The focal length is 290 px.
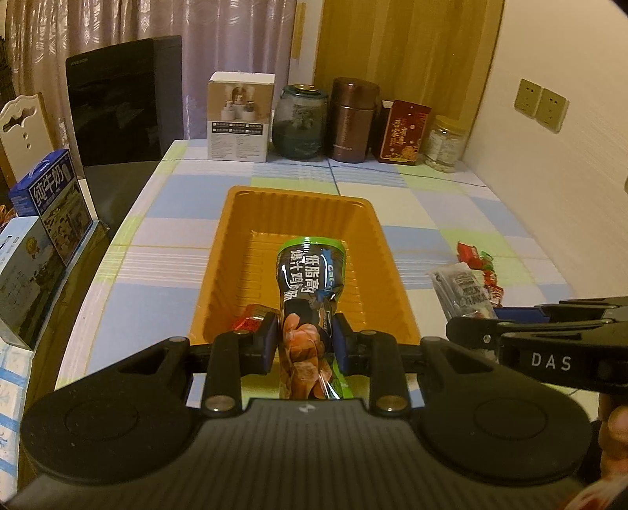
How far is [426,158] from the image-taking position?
2.423 ft

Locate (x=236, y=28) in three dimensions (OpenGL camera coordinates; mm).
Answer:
(-335, 1069, -1106)

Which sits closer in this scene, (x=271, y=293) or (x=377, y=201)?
(x=271, y=293)

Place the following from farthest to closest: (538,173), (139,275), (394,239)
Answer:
(538,173), (394,239), (139,275)

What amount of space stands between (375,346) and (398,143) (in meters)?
0.67

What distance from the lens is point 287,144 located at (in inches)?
24.71

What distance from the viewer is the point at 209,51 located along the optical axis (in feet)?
3.88

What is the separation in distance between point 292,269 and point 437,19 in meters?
0.77

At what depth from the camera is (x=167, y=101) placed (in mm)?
730

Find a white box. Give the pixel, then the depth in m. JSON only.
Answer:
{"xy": [240, 118], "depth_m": 0.548}

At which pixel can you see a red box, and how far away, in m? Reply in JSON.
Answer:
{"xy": [404, 133], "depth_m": 0.647}

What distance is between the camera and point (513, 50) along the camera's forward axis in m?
0.50

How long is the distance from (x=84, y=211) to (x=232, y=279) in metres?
0.76

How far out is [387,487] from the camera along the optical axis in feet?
0.12

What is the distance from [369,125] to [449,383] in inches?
26.07

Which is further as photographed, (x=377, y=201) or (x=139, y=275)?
(x=377, y=201)

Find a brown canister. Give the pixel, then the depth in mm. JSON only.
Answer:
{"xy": [351, 120], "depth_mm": 611}

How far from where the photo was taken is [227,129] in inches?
22.08

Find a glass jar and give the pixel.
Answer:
[300,118]

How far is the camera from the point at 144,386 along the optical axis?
0.198ft

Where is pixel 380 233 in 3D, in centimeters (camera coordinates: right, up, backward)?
(10.0, 1.9, -38.2)

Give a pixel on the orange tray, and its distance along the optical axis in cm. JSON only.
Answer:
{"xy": [232, 251], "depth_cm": 35.0}

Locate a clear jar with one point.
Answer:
(446, 145)
